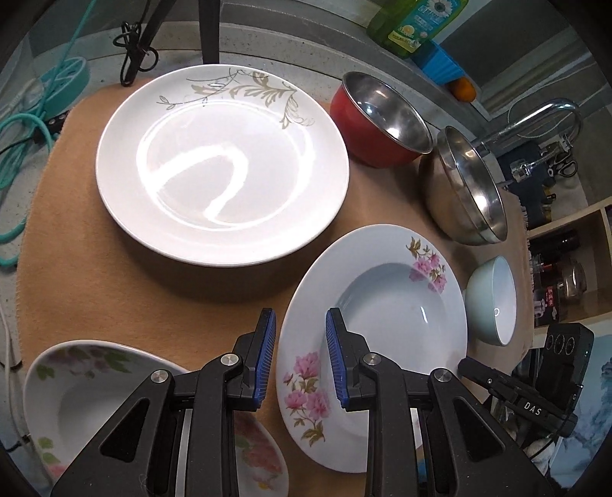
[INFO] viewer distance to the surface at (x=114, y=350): 7.7 cm
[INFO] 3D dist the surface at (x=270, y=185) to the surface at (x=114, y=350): 14.5 cm
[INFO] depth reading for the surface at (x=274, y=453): 9.4 cm
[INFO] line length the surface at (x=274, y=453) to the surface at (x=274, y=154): 20.6 cm
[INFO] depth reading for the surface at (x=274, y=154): 17.5 cm
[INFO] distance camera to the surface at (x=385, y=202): 21.4 cm
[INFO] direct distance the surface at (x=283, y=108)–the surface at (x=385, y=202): 13.0 cm
